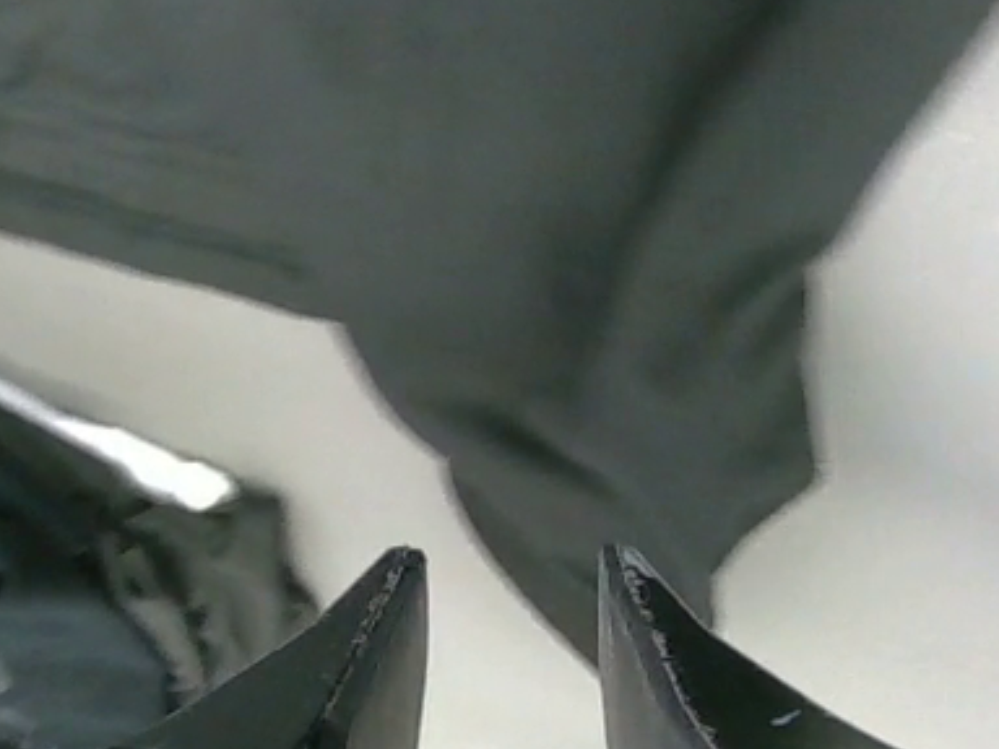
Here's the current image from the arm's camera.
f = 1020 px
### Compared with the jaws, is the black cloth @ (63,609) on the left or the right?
left

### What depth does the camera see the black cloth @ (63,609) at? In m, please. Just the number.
0.293

